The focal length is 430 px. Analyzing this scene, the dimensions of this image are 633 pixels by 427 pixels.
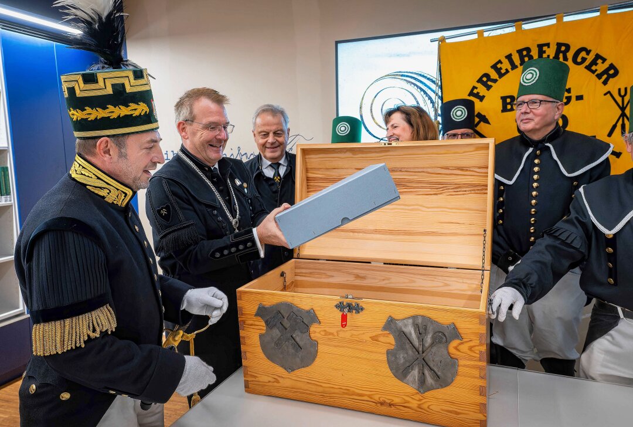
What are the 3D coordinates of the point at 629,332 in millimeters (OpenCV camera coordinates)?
(952, 362, 1314)

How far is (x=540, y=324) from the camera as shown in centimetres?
201

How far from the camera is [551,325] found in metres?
1.98

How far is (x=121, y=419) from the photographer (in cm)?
112

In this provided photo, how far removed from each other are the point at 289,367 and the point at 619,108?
243 cm

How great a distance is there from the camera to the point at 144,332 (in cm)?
110

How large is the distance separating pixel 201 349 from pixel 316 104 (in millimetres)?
2369

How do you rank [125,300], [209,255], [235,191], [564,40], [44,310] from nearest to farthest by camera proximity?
[44,310]
[125,300]
[209,255]
[235,191]
[564,40]

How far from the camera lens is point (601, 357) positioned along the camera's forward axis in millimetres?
1354

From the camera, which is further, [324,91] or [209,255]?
[324,91]

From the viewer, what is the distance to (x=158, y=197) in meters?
1.57

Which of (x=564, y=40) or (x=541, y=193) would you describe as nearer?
(x=541, y=193)

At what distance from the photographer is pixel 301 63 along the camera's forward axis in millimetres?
3498

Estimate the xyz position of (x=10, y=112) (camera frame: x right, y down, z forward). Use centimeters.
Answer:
(-221, -73, 312)

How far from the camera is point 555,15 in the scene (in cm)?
266

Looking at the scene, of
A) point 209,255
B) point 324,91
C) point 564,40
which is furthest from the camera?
point 324,91

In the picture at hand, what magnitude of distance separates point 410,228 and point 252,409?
0.91m

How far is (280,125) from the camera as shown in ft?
8.61

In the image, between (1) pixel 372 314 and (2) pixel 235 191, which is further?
(2) pixel 235 191

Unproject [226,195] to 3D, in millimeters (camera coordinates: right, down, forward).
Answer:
(-372, -76, 1790)

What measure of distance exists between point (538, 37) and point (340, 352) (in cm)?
241

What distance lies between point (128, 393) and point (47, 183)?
3.04m

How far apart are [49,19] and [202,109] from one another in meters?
2.64
